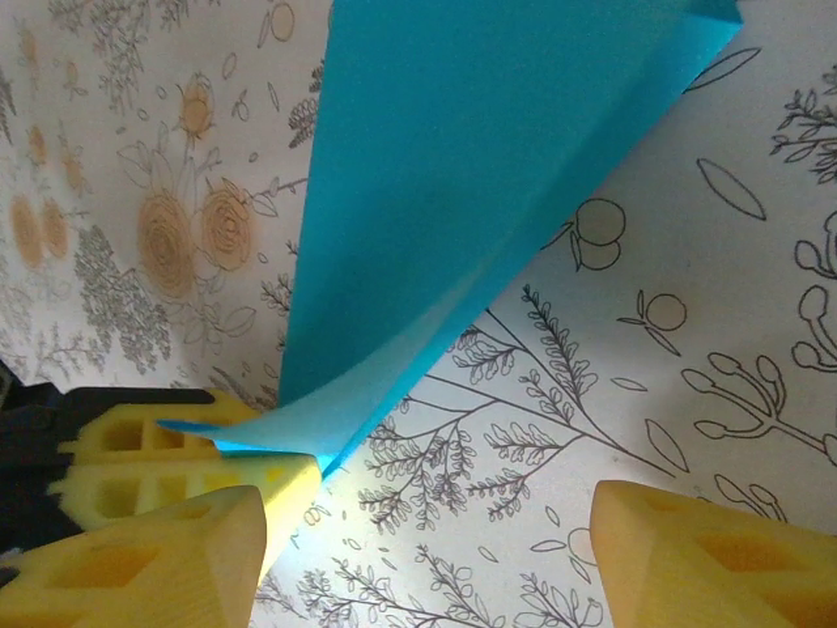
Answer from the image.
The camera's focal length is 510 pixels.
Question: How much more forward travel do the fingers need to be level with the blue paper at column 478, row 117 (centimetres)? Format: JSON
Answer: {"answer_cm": 4.1}

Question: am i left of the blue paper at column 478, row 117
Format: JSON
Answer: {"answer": true}

